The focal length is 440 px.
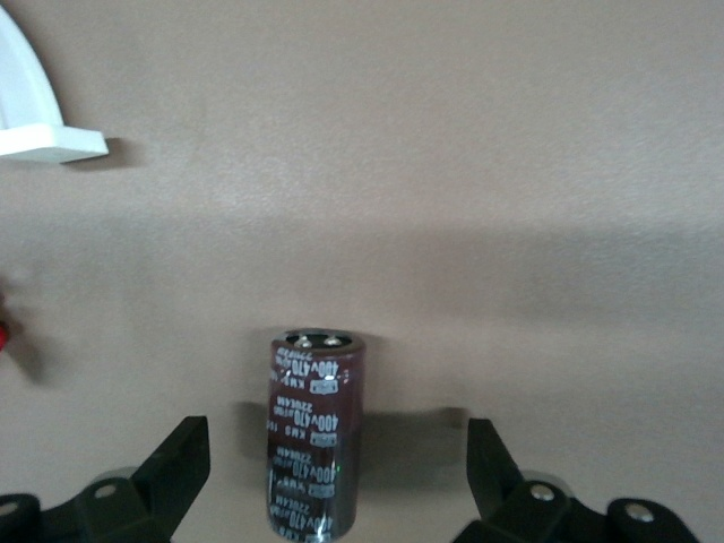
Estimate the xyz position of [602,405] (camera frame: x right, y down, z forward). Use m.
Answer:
(0.080, 0.044, 0.147)

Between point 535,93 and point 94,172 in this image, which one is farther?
point 94,172

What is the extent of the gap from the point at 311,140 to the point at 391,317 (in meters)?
0.066

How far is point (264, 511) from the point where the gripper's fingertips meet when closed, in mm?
40

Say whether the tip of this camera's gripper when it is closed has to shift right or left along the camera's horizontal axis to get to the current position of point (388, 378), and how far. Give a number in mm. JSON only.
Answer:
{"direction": "right", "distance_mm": 18}

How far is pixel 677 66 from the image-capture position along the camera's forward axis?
0.433 ft

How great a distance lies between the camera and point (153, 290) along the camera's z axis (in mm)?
161

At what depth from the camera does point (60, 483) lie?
17.6 cm

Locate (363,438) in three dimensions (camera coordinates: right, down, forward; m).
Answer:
(-0.001, 0.059, 0.159)

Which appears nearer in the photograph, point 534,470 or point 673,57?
point 673,57

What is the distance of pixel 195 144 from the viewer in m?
0.152

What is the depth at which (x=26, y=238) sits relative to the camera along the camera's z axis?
0.538 ft

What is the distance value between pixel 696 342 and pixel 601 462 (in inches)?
2.00

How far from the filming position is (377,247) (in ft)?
0.490

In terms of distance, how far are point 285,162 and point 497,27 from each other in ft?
0.262

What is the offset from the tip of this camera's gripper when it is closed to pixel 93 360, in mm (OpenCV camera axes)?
(-94, -30, 3)

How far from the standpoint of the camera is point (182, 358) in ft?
0.534

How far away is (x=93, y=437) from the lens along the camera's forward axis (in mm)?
171

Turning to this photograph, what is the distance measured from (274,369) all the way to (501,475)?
0.231 feet

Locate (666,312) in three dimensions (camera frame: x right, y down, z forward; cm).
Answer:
(9.8, 1.2, 14.1)

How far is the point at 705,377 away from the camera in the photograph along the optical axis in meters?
0.142

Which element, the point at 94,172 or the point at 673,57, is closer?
the point at 673,57

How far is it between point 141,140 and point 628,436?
0.646 ft

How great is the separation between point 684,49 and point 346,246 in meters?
0.120

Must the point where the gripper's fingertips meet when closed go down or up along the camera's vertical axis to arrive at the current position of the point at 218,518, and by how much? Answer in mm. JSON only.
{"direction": "down", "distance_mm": 32}
